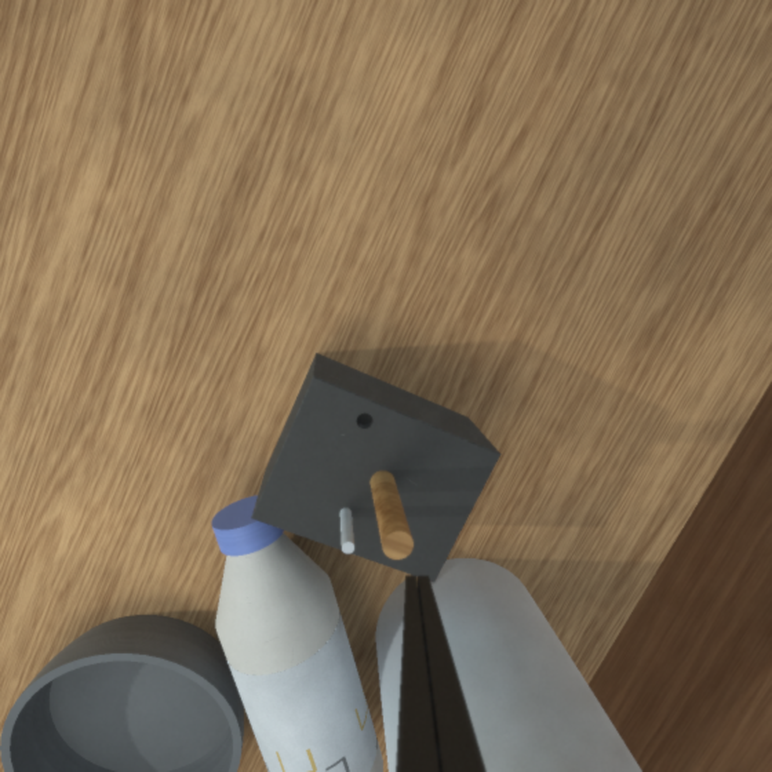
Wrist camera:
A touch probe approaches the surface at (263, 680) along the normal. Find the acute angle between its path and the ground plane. Approximately 75 deg
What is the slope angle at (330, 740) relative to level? Approximately 24 deg
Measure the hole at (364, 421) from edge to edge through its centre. Approximately 0.6 cm
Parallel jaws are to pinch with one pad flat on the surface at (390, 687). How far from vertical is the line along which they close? Approximately 89 deg
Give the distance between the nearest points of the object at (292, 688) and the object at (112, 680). Approximately 0.5 cm
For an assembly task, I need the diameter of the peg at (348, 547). Approximately 0.5 cm
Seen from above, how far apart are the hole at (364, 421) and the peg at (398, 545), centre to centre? Approximately 2.7 cm
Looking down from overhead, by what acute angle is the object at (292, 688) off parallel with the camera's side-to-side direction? Approximately 77 deg
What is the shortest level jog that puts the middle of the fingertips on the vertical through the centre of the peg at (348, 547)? Approximately 2.1 cm
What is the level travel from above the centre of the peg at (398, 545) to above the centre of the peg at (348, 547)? Approximately 2.0 cm
